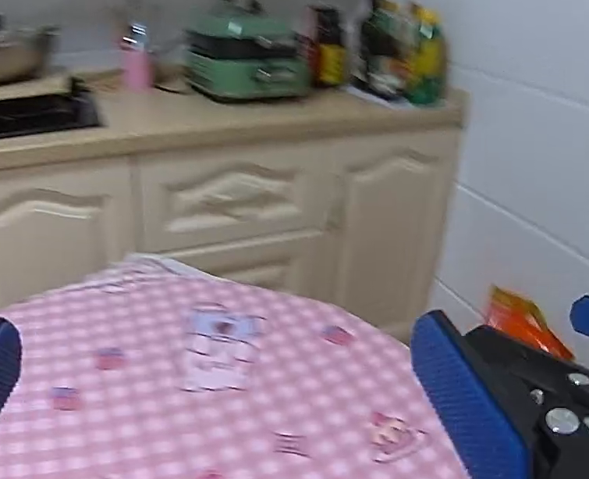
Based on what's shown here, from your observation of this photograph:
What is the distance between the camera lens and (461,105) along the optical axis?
1.160 m

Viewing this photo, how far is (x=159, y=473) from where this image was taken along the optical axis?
1.100 feet

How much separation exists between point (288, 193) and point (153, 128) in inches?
12.72

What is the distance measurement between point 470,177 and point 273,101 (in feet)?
1.798

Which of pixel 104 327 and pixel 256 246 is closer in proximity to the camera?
pixel 104 327

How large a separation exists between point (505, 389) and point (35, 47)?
3.549 ft

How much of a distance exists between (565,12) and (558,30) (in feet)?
0.136

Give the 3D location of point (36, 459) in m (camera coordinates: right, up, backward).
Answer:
(-0.199, -0.187, -0.322)

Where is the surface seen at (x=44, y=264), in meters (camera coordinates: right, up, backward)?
(-0.490, -0.059, -0.862)

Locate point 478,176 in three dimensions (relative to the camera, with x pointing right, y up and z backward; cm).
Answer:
(47.8, 14.8, -117.0)

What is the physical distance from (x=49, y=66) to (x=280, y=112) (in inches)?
25.28

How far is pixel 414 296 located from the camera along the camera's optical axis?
1.399 m

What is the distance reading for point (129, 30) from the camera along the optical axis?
1140 mm

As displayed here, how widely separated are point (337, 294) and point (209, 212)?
443mm

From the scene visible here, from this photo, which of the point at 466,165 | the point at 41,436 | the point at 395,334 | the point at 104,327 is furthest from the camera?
the point at 395,334

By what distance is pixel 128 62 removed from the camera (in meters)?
1.145

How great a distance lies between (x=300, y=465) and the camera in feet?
1.170

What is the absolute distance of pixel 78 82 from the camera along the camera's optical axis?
103.5 cm

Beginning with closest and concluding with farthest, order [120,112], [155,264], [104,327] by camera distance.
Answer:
[104,327]
[155,264]
[120,112]

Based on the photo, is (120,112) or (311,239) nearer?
(120,112)

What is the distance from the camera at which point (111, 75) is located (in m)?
1.224

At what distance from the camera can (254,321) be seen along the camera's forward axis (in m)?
0.521

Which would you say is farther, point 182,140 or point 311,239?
point 311,239
